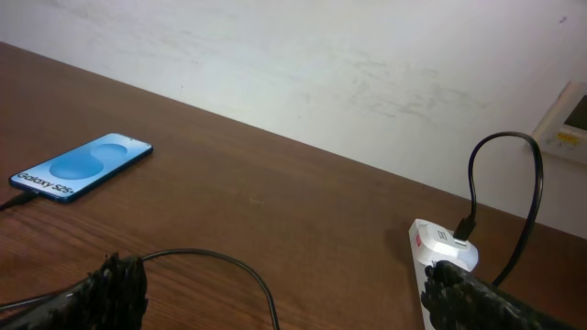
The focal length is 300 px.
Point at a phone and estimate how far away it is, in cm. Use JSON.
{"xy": [66, 177], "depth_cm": 34.7}
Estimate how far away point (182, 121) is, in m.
0.582
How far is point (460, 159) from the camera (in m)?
0.590
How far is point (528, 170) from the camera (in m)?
0.574
